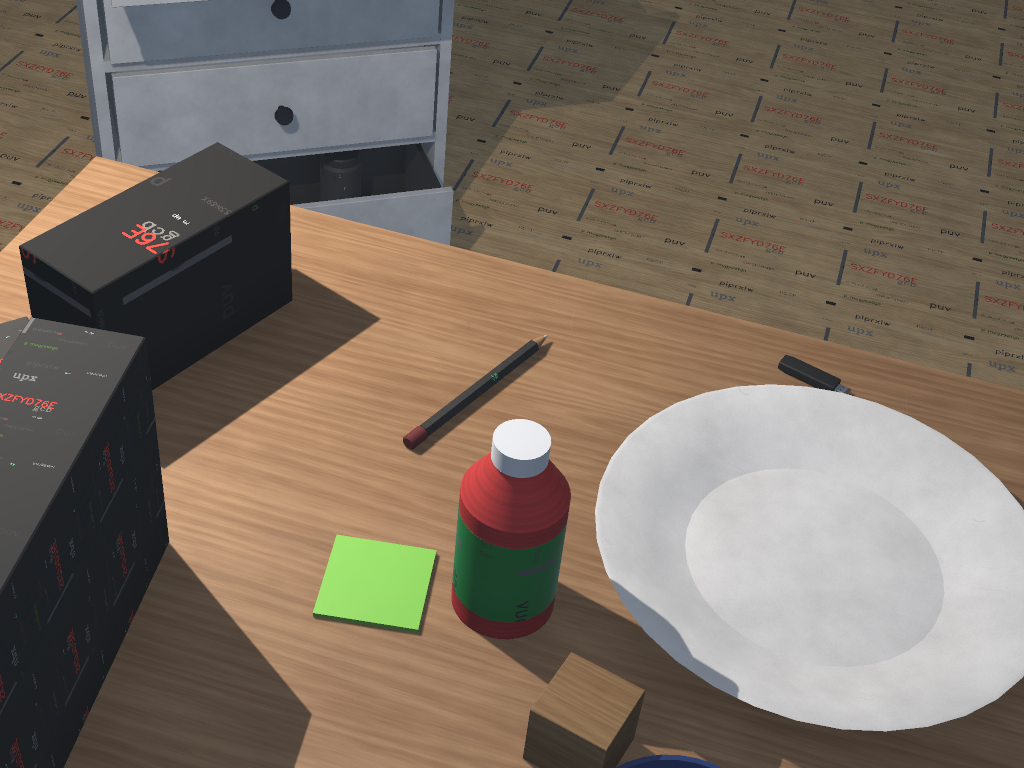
> is the block @ [583, 718] nearer to camera compared to the box @ [171, 259]
Yes.
> Distance of the bottle @ [510, 534] from the lens? Answer in a sentence.
In camera coordinates, the bottle @ [510, 534] has a depth of 740 millimetres.
> Guess how far the point at [465, 527] is from the lens. Answer in a sentence.
The point at [465, 527] is at a depth of 758 millimetres.
> Distance of the tile @ [375, 583] from the lens? Answer in a sentence.
The camera sees the tile @ [375, 583] at a depth of 816 millimetres.
> Work out how far the tile @ [375, 583] is from the box @ [171, 259]. Answer in a sentence.
Taking depth into account, the tile @ [375, 583] and the box @ [171, 259] are 237 millimetres apart.
> How far is the block @ [583, 718] from the bottle @ [510, 534]? Answer in a sentence.
The real-world distance between the block @ [583, 718] and the bottle @ [510, 534] is approximately 99 millimetres.
> What distance is the point at [911, 661] from the camera at? Answer in a sentence.
Seen from the camera, the point at [911, 661] lies at a depth of 802 millimetres.
> Next, the distance between the point at [767, 535] and the point at [465, 527]. Answer in a sentence.
Measured point to point, the point at [767, 535] and the point at [465, 527] are 210 millimetres apart.
